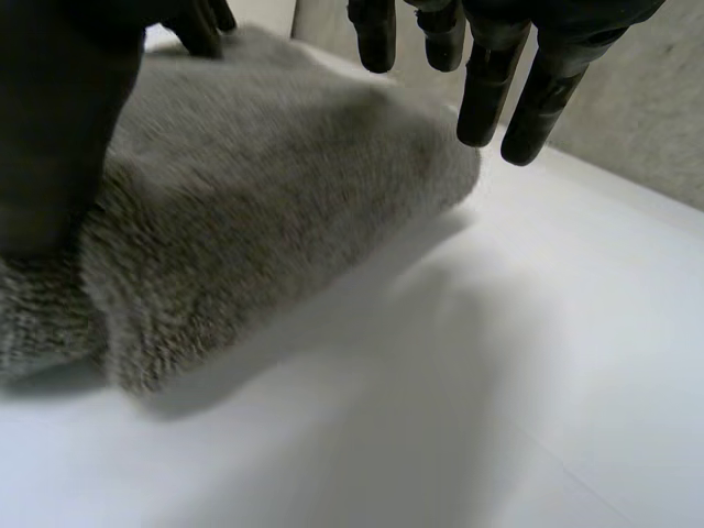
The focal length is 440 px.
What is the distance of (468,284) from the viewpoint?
0.991ft

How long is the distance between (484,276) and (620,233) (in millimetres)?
175

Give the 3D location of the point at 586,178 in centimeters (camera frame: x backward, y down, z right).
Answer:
(-51.3, -9.7, 28.4)

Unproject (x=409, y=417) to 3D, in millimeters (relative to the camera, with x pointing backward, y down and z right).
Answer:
(-218, 79, 31)

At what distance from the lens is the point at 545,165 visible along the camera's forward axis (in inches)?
19.99

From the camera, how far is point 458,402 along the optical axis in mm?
230

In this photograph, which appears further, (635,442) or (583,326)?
(583,326)

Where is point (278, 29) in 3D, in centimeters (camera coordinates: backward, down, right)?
(-88.0, -47.3, -14.2)

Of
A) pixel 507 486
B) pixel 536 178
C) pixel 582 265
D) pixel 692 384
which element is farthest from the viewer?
pixel 536 178

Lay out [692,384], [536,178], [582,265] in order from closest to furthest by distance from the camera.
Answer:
[692,384] → [582,265] → [536,178]

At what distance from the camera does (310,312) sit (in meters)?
0.261

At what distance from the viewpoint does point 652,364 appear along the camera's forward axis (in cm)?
27.5

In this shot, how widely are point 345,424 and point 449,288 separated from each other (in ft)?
0.413

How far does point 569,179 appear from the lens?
48.2 centimetres

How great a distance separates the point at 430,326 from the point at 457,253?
8.0cm

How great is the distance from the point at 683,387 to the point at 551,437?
111 millimetres

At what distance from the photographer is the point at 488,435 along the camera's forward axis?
0.716ft

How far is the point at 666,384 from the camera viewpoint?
265mm

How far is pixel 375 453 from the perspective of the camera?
20.0cm

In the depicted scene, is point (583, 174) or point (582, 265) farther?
point (583, 174)

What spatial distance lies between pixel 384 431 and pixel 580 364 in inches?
5.43

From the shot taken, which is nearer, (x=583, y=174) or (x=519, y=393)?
(x=519, y=393)

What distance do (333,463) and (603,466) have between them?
0.138m
